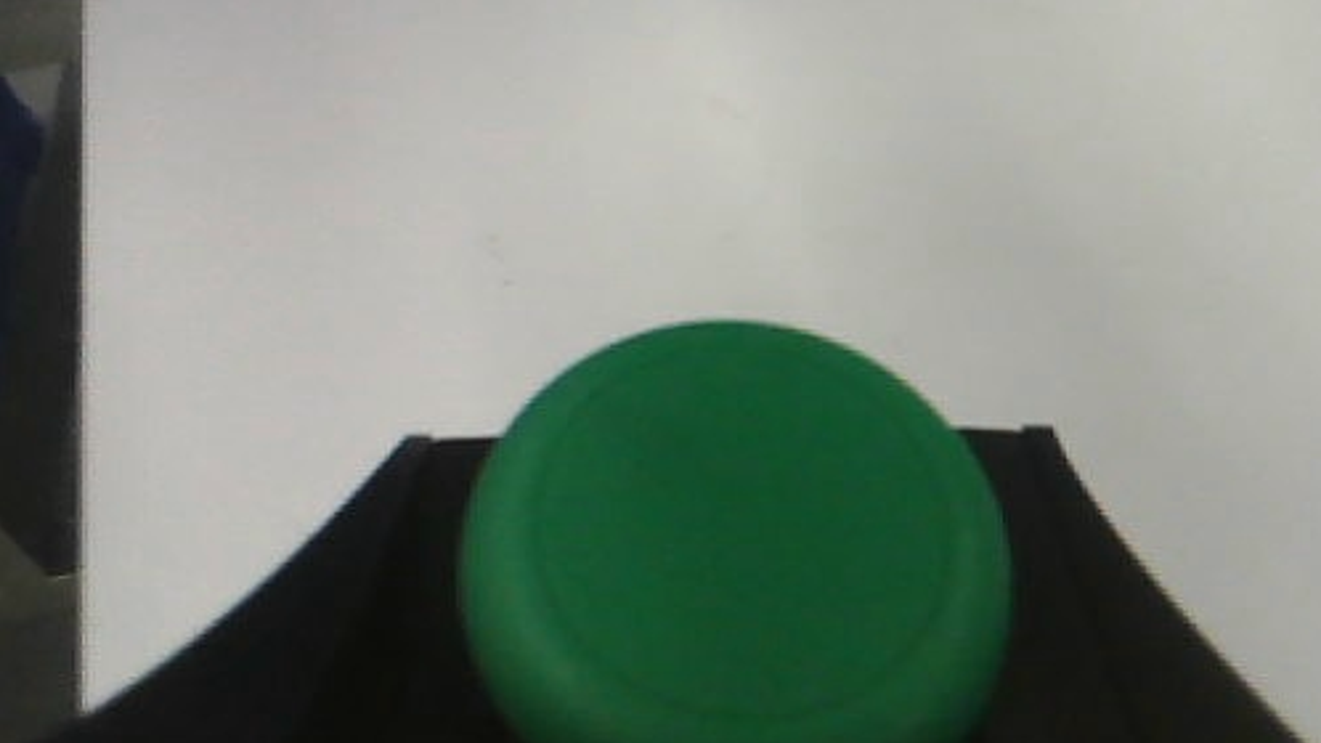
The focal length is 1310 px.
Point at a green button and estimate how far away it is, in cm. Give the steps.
Position in the image: (738, 577)
Opposite edges: (468, 526), (1004, 633)
Span in the image = √((1004 − 468)² + (633 − 526)²) = 547 px
True span ≈ 3.5 cm
Depth = focal length × true span / span in the image = 1310 × 3.5 / 547 = 8.4 cm
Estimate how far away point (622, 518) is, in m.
0.087
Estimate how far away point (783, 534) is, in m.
0.087
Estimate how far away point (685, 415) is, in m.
0.095
